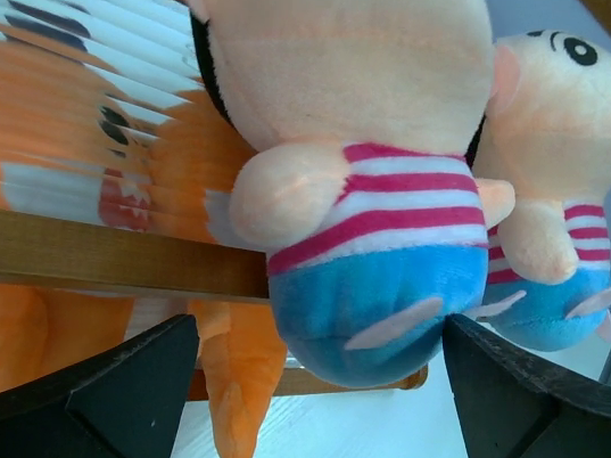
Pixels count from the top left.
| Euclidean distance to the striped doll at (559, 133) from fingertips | 138mm |
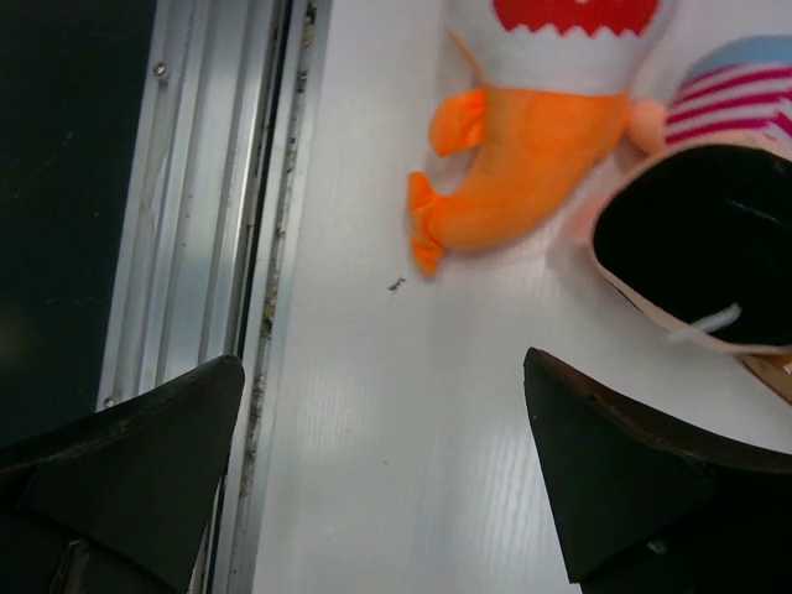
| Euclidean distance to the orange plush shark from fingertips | 182mm |
